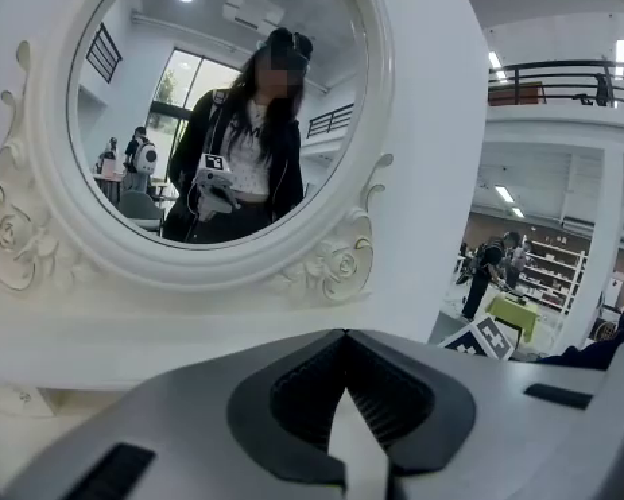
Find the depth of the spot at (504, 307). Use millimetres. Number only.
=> 1946
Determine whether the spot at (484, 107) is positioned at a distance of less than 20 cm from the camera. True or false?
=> false
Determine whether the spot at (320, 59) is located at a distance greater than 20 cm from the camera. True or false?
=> true
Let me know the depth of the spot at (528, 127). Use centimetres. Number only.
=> 126.7
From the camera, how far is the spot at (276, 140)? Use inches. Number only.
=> 11.3
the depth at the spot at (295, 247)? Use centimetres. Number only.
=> 31.2
